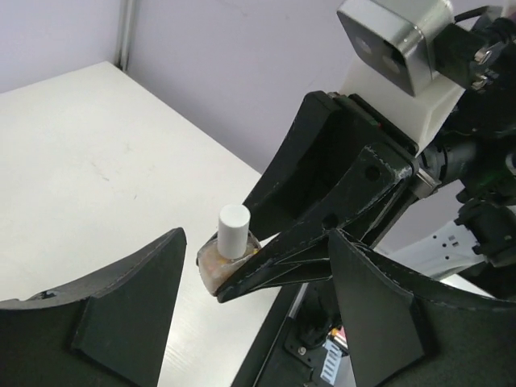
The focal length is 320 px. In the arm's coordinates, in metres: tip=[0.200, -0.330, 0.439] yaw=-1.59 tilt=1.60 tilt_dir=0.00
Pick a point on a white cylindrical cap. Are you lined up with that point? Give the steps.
White cylindrical cap: at (234, 217)
Going straight down, the gripper lands at: (228, 271)
Error right in the image ≈ -0.009 m
Error up in the image ≈ 0.013 m
Image right, in the arm's axes = (cos(yaw), sin(yaw)) = (cos(-1.59), sin(-1.59)) = (-0.019, -1.000)
Image up, in the arm's axes = (-sin(yaw), cos(yaw)) = (1.000, -0.019)
Move = error right × image right + error up × image up = -0.009 × (-0.019, -1.000) + 0.013 × (1.000, -0.019) = (0.013, 0.009) m
New position = tip + move = (0.200, -0.330) + (0.013, 0.009) = (0.213, -0.321) m
Length of the move = √(0.013² + 0.009²) = 0.016 m
Lined up (within 0.02 m)? 0.016 < 0.02, so yes
